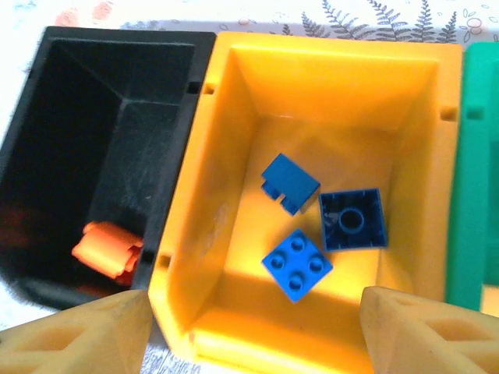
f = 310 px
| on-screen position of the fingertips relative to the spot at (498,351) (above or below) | above |
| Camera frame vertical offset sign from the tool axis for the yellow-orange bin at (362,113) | up |
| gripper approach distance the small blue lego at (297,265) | 7.5 cm |
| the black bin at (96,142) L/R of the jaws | left |
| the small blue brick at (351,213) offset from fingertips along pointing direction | 7.4 cm |
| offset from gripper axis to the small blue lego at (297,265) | 2.7 cm right, 4.8 cm down |
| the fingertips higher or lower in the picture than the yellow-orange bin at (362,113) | lower |
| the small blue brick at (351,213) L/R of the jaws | right |
